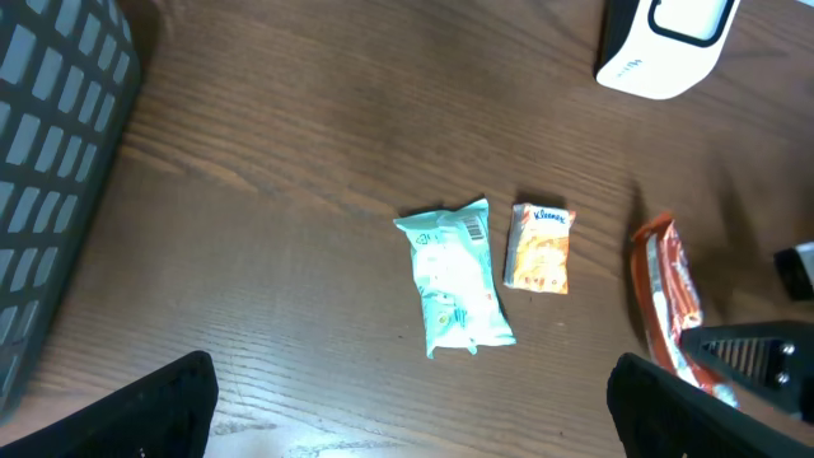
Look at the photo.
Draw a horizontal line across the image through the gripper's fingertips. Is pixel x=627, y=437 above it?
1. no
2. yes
1
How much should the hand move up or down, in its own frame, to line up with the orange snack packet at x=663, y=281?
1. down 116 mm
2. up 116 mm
1
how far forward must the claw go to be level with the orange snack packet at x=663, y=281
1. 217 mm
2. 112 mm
1
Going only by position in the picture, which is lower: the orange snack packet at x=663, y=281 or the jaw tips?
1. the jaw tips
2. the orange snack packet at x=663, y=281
1
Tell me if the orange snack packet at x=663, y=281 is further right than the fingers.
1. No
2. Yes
2
